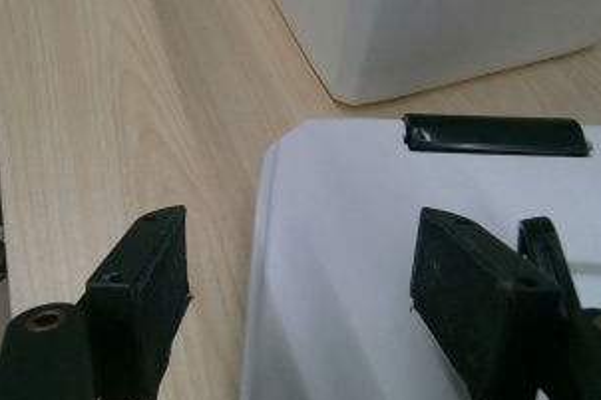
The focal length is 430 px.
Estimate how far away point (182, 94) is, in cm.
22.1
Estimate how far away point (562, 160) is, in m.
0.16
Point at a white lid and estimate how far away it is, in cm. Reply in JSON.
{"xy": [335, 345], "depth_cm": 13.1}
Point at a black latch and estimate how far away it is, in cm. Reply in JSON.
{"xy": [494, 134], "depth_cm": 16.6}
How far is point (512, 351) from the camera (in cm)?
7.0
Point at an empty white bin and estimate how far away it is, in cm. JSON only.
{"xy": [452, 26], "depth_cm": 17.8}
